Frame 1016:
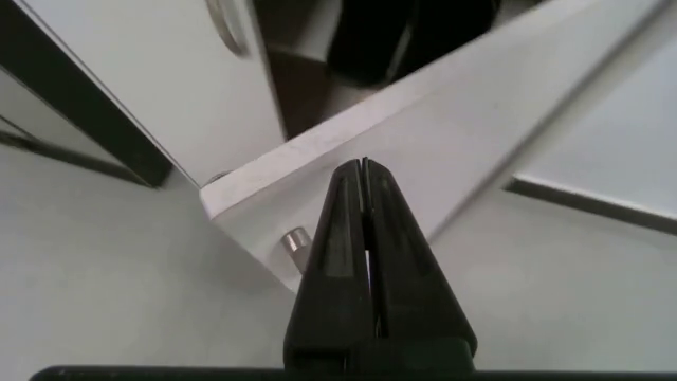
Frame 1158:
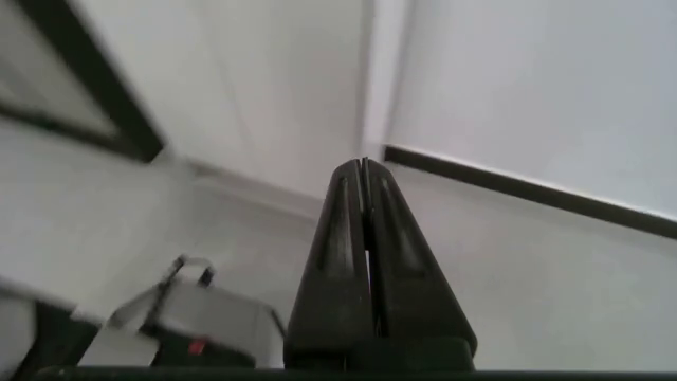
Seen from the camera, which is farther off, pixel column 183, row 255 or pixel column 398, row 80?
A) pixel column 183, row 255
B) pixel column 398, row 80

A

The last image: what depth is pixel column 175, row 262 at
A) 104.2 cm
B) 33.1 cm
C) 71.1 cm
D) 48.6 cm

A

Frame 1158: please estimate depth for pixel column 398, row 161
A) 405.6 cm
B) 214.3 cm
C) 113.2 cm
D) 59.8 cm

C

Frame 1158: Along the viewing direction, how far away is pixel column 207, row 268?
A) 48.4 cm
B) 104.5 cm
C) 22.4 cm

B

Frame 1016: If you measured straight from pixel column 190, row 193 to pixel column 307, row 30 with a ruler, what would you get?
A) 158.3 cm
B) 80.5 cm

B

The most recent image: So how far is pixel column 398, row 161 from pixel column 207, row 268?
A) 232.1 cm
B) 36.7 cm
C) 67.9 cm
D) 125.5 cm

C

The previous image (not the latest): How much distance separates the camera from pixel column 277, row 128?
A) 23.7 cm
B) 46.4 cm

B

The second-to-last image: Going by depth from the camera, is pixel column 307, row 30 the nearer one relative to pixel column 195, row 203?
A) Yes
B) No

A

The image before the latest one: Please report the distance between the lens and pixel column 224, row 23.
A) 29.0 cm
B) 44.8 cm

A

